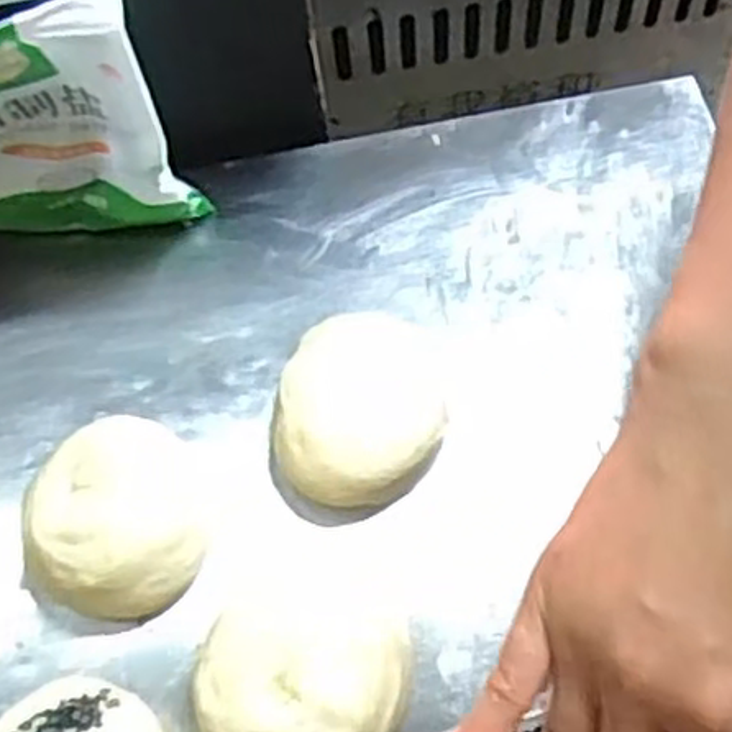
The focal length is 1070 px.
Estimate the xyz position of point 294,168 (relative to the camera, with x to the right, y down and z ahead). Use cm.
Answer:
(-3.7, -10.3, 55.2)

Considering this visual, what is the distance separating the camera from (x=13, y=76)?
0.438 metres

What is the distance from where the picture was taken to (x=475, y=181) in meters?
0.543

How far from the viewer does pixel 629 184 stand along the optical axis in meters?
0.528

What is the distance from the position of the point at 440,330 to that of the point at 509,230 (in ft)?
0.218

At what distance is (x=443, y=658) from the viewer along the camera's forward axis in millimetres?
454

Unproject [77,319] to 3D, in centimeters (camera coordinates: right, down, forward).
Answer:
(-13.8, -2.4, 52.5)

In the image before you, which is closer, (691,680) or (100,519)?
(691,680)

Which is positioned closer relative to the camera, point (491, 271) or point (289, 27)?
point (289, 27)

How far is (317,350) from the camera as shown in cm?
48.1

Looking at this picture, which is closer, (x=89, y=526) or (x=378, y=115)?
(x=89, y=526)

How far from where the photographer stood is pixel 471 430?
1.579 ft

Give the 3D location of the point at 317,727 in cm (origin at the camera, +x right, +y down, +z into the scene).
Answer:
(-1.7, 13.3, 41.1)

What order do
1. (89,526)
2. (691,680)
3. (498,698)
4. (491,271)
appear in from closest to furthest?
(691,680)
(498,698)
(89,526)
(491,271)

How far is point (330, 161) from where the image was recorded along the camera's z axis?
1.816 ft

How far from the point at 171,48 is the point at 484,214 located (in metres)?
0.171

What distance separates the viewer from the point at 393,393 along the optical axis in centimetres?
48.0

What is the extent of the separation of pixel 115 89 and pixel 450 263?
17.8 cm

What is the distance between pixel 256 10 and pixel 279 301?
0.139 m

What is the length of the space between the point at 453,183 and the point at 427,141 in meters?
0.029

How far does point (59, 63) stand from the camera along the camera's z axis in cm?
43.5

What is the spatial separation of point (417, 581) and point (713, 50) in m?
0.437

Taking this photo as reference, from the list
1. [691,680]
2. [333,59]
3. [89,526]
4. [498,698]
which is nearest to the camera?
[691,680]
